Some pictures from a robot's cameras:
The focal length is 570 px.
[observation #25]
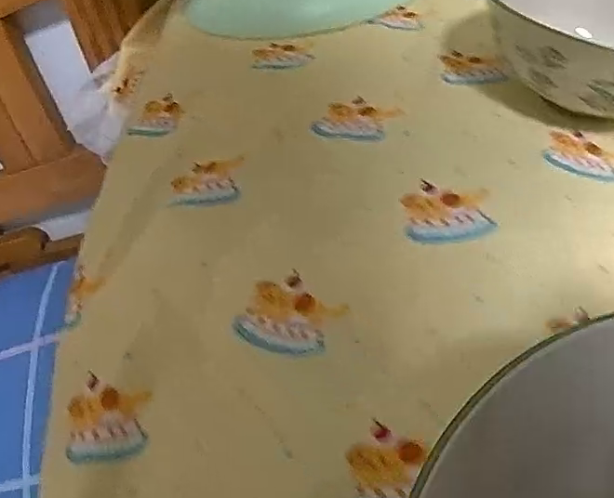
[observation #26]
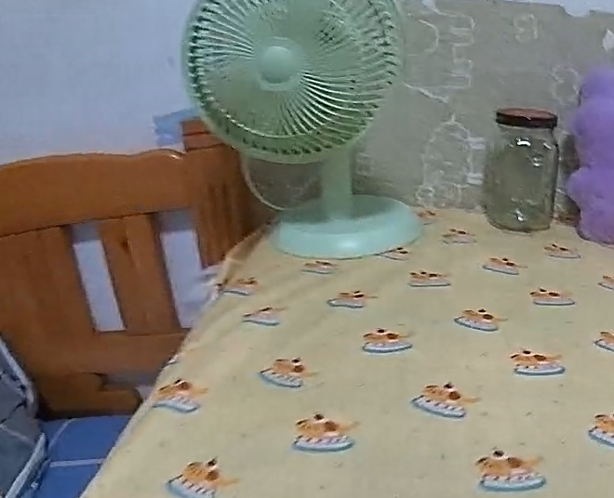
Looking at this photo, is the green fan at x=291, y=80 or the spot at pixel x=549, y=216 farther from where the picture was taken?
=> the spot at pixel x=549, y=216
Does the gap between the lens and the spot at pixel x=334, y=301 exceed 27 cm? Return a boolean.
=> true
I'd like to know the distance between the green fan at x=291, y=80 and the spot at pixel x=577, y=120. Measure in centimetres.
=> 34.9 cm
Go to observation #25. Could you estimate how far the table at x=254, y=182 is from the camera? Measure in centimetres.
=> 27.1 cm
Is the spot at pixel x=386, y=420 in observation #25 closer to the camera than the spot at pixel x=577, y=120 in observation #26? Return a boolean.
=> true
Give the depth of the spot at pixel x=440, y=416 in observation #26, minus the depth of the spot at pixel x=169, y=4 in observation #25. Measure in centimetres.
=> -14.2 cm
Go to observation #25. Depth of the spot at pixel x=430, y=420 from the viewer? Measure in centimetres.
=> 18.7 cm
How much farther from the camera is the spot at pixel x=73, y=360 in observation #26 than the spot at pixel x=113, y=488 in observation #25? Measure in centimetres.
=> 75.8 cm
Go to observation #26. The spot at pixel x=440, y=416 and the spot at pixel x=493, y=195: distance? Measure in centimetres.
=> 38.6 cm
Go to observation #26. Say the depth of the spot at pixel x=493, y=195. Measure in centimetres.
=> 65.7 cm
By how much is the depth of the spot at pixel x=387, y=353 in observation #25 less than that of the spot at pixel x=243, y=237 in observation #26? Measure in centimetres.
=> 58.5 cm
